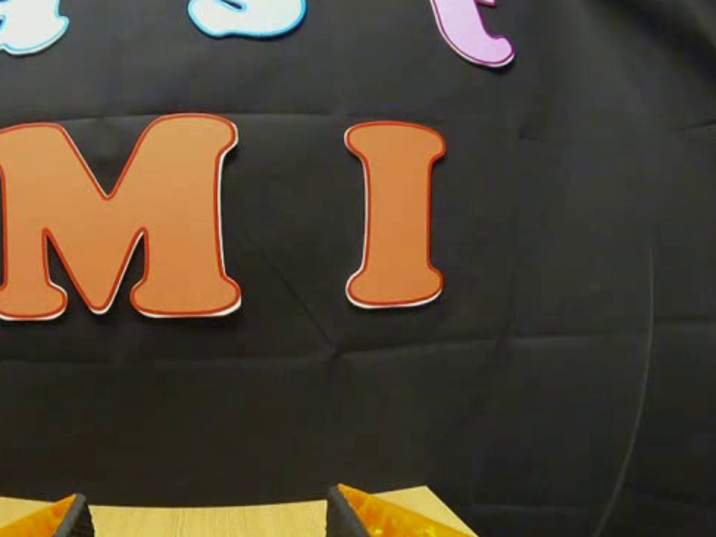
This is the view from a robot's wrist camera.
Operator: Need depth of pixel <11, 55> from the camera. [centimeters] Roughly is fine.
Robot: 53
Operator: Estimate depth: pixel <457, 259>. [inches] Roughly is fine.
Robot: 30
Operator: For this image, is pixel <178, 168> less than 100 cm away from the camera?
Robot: Yep
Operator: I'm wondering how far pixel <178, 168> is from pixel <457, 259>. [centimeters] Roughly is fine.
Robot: 43
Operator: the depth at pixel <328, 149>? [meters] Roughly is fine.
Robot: 0.68
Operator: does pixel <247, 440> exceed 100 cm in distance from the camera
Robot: Nope
